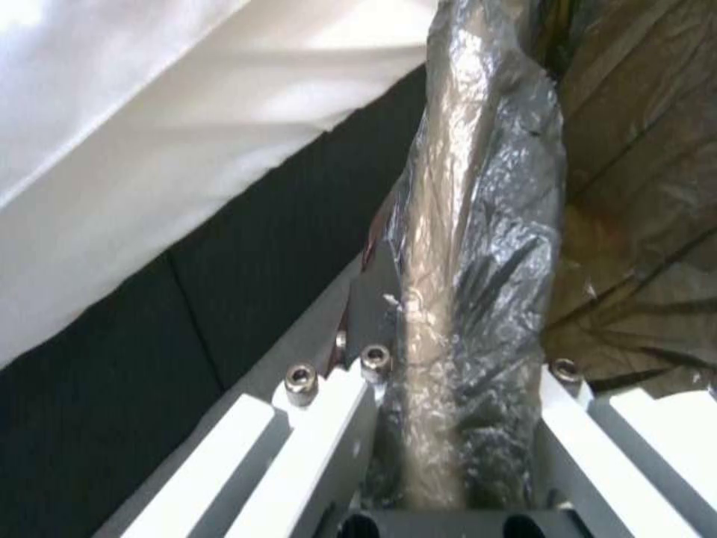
1. How distant is point (189, 393) from point (385, 81)? In m, please.
Approximately 0.239 m
2. From the camera's viewpoint, is point (230, 193) closer in than point (385, 81)? Write 1 for yes and 0 for no.
1
3. Could you estimate how far point (189, 393) is from the camera? In m, please.
Approximately 0.244 m
4. Tell me the distance from the viewpoint to point (288, 344). In m, please.
Approximately 0.305 m
5. Kindly provide the distance between point (230, 193) and point (307, 342). In m, please.
Approximately 0.127 m
